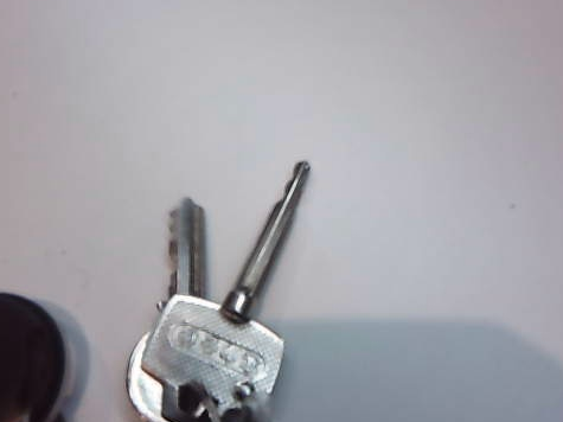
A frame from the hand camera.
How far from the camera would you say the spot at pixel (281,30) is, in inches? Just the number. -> 6.6
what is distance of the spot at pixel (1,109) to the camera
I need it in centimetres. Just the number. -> 15.7
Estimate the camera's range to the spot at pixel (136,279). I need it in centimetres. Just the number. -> 13.2
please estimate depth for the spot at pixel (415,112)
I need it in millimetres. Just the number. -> 152
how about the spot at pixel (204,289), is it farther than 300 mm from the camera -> No.
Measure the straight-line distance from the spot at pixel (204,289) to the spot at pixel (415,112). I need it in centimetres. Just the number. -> 7.7
